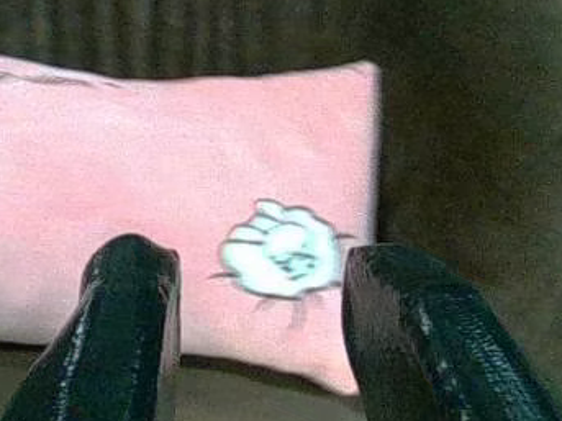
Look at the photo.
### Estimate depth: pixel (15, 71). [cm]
53.3 cm

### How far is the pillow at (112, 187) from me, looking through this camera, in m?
0.469 m

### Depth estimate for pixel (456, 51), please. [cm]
51.7 cm

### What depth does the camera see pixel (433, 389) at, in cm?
6.6 cm

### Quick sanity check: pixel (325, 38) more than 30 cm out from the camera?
Yes

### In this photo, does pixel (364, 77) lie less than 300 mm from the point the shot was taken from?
No

